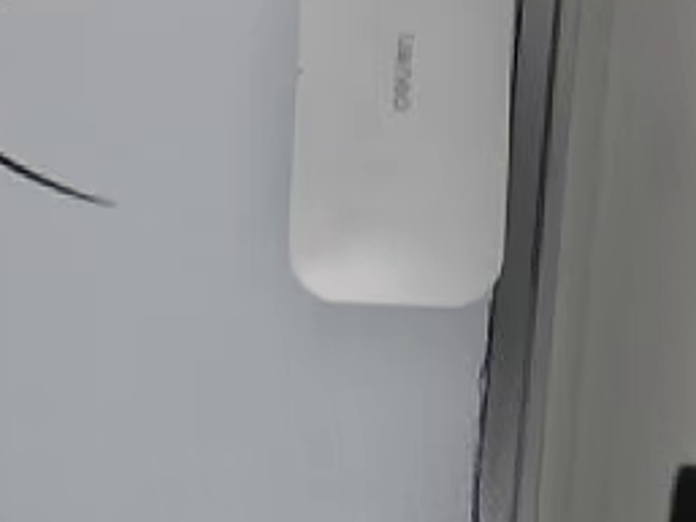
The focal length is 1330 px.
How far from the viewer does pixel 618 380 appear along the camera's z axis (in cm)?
39.5

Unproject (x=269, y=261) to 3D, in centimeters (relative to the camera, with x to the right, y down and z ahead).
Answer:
(-2.4, 0.0, 40.0)

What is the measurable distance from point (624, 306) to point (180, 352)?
13.3cm

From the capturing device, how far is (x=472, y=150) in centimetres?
39.9

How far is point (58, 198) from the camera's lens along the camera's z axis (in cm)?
40.5

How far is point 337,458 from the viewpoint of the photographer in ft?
1.284

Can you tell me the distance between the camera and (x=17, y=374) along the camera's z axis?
0.399 metres

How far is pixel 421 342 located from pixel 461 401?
21 mm

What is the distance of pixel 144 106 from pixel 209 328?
0.235ft

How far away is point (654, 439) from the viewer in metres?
0.392

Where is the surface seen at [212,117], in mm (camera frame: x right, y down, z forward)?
(-41, -44, 406)

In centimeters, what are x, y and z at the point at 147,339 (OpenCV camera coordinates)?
(-6.0, 2.4, 39.8)

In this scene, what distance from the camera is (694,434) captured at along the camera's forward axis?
0.392 metres

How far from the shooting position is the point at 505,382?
39.0cm

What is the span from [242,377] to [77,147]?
0.087m

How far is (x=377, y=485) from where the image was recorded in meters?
0.389

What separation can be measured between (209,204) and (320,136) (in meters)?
0.039

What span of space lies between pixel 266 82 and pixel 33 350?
0.108m
